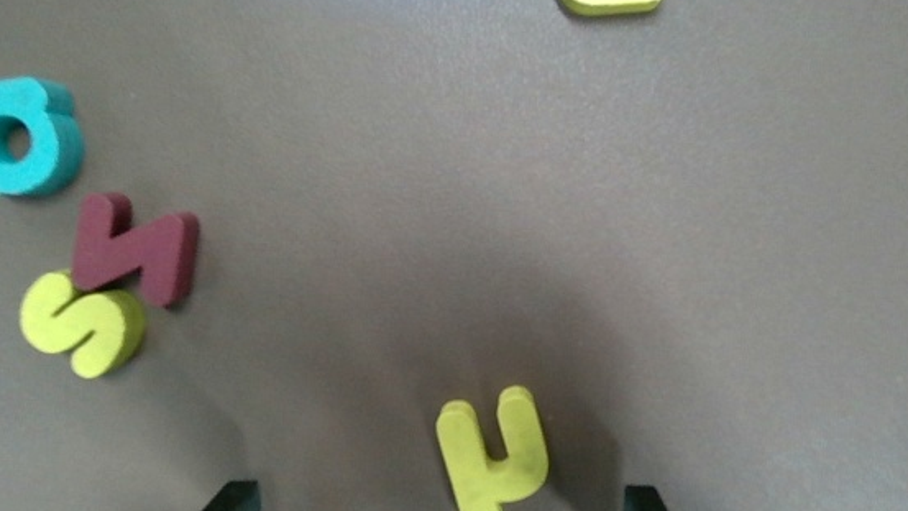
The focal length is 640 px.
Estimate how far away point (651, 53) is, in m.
0.140
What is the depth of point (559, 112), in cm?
14.2
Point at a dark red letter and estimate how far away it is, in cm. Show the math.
Position in the image: (137, 252)
Opposite edges: (75, 236), (195, 262)
Size in pixels = √((195 - 75)² + (262 - 236)²) = 123 px
Actual size ≈ 2.6 cm
Distance from the camera = focal length · actual size / size in pixels = 640 · 2.6 / 123 = 13.5 cm
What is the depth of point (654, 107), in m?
0.142
